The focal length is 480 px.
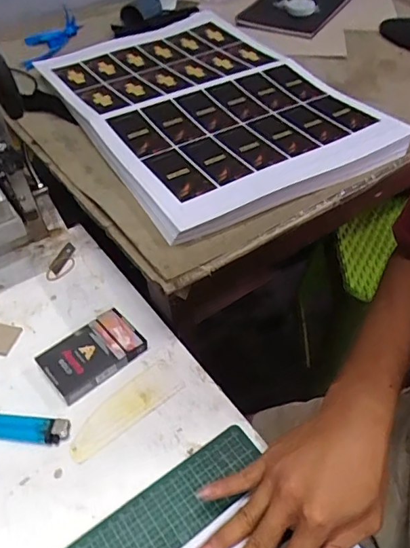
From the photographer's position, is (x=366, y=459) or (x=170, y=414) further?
(x=170, y=414)

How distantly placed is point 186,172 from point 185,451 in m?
0.294

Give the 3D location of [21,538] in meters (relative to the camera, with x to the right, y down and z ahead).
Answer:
(-0.151, 0.218, 0.394)

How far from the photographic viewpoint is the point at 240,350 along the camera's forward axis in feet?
4.495

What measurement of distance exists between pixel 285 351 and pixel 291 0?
864 mm

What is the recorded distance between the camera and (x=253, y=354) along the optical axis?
4.467 feet

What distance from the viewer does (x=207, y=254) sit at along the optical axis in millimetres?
485

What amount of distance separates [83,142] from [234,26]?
37.8 centimetres

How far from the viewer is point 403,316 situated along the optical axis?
1.402 ft

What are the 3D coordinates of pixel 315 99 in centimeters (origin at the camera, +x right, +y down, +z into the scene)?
(15.1, -23.7, 65.4)

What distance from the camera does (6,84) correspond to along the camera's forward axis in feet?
2.048

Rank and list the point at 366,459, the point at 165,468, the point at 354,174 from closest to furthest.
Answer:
the point at 366,459, the point at 165,468, the point at 354,174

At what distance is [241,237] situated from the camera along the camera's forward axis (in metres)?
0.504

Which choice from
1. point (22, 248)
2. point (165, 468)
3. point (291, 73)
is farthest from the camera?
point (291, 73)

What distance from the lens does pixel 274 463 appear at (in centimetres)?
37.1

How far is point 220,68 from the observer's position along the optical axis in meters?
0.705

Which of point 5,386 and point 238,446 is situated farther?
point 5,386

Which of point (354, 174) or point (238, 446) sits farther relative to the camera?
point (354, 174)

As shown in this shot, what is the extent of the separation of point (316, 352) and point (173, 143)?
2.283 ft

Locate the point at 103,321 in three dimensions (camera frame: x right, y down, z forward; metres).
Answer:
(-0.110, 0.052, 0.521)

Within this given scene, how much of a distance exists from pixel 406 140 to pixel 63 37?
0.611 metres

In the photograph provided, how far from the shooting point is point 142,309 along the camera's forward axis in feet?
1.822
